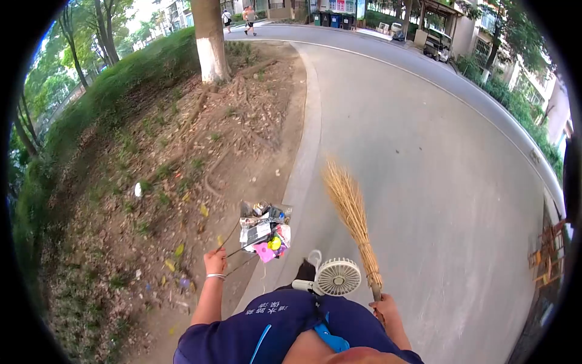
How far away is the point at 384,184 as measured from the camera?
5.588 ft

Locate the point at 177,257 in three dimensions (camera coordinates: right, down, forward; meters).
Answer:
(-0.940, 0.608, 1.209)

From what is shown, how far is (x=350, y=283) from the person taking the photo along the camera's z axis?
1.060ft

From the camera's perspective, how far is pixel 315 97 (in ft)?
8.19

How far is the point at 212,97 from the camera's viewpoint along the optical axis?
7.631 feet

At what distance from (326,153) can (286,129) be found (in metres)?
0.57

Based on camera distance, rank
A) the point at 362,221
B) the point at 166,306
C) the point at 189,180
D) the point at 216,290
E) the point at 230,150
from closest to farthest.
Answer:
the point at 216,290 < the point at 362,221 < the point at 166,306 < the point at 189,180 < the point at 230,150

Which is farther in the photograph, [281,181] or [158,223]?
[281,181]

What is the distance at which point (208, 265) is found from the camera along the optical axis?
1.497ft

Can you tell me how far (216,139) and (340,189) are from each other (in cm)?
148.9

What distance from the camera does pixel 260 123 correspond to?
6.901 feet

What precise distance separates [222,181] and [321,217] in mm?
973

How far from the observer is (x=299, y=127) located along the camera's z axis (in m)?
2.18

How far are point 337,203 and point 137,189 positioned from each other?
1787 mm

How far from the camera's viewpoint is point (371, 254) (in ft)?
2.25

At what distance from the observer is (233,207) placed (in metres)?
1.62

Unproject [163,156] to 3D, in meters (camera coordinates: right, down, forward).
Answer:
(-1.416, -0.276, 1.660)

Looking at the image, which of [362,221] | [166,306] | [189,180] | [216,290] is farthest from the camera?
[189,180]

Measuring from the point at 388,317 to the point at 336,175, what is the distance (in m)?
0.82

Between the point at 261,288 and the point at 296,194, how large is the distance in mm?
864

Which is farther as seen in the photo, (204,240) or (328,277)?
(204,240)

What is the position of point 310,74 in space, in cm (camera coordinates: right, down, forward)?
(30.0, -188.1, 288.5)

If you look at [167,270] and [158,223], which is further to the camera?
[158,223]
